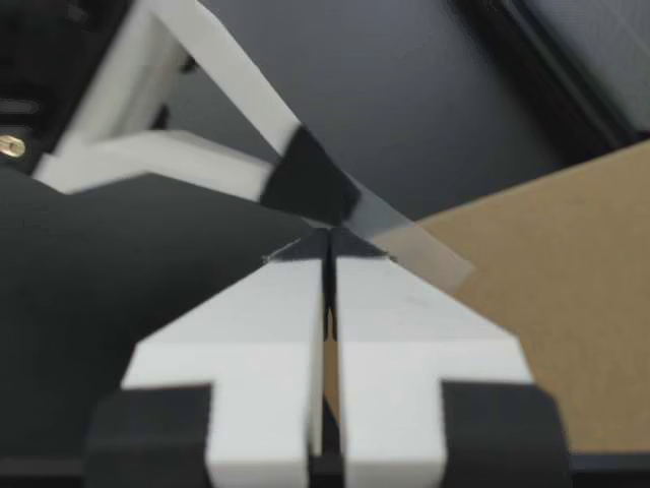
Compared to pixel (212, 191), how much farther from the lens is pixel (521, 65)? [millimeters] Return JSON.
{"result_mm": 62}

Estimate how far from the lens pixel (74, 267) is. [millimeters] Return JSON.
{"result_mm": 306}

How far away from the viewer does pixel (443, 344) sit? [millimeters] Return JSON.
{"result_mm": 67}

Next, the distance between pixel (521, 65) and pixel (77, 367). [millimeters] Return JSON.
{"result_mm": 303}

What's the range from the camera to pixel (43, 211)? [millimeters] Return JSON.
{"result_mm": 319}

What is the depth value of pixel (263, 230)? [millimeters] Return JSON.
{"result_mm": 324}

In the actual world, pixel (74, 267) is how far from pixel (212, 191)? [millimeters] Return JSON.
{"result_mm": 77}

